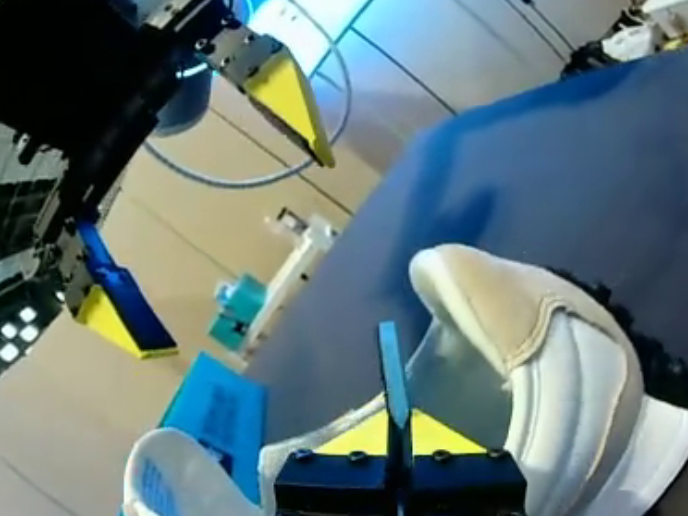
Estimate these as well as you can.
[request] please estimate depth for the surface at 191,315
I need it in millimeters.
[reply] 2446 mm
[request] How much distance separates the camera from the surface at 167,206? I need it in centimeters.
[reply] 220.9 cm
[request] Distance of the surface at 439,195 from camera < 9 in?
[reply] no
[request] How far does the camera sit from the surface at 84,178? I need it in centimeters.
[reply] 15.0 cm
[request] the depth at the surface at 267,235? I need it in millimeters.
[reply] 2262 mm
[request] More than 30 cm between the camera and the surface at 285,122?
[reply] no
